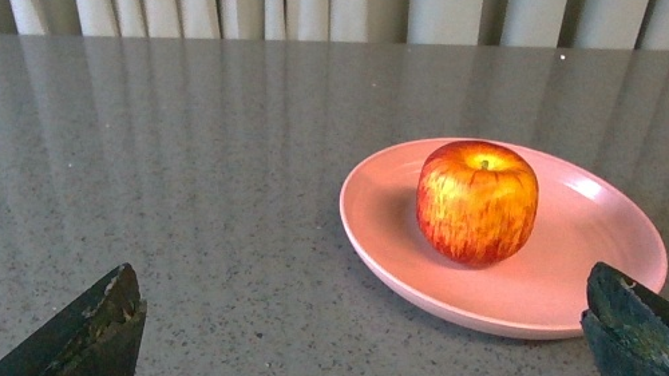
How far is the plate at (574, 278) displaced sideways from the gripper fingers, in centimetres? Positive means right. +15.3
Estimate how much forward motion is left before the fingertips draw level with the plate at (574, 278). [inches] 6.4
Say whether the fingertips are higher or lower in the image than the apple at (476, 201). lower
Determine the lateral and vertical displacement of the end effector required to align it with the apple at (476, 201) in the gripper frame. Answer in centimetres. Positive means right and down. [+8.4, +9.6]
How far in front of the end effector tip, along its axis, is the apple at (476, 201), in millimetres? 163
